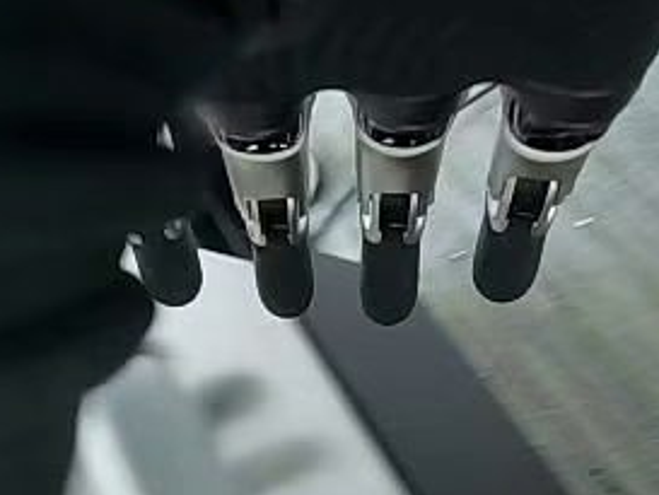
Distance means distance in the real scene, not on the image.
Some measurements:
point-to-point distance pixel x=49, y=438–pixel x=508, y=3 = 0.070 m
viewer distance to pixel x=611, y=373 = 0.557 m
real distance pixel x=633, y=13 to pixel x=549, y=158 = 0.054 m
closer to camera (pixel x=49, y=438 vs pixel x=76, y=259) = pixel x=76, y=259
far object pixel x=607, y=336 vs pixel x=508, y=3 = pixel x=607, y=336
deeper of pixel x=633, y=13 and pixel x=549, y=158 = pixel x=549, y=158
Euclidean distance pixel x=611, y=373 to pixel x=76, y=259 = 0.551 m
